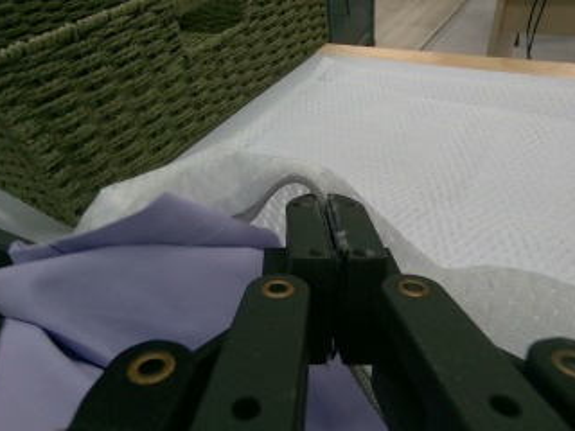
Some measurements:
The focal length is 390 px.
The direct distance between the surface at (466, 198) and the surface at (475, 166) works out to 4 cm.
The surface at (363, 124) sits 33 cm from the camera.
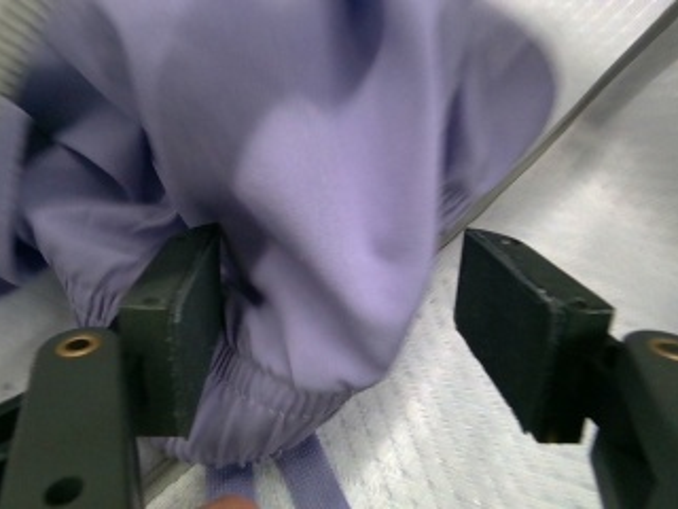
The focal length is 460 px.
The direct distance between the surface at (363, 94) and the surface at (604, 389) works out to 6 cm.
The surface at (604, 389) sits 7 cm from the camera.
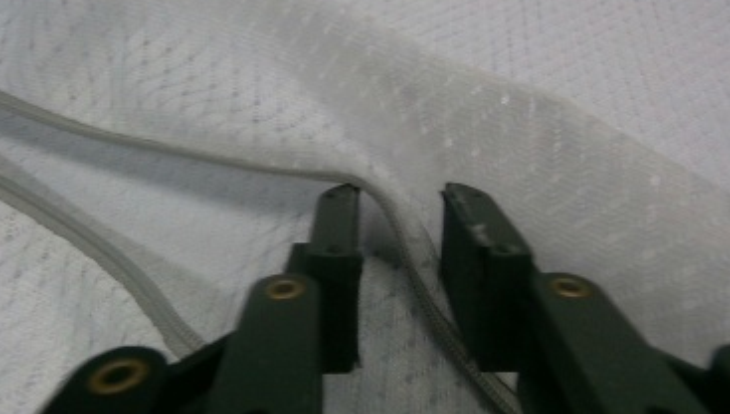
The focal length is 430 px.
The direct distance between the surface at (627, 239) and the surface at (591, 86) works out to 6 cm.
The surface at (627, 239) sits 9 cm from the camera.
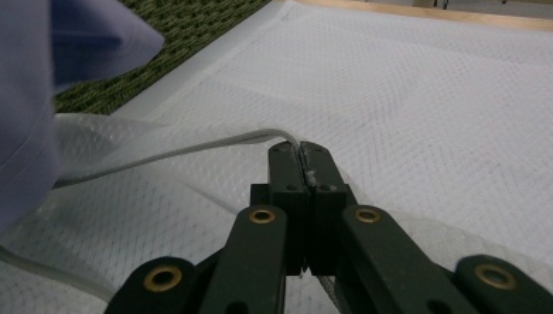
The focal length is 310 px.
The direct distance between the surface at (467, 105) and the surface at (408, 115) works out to 5 cm.
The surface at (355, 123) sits 24 cm from the camera.
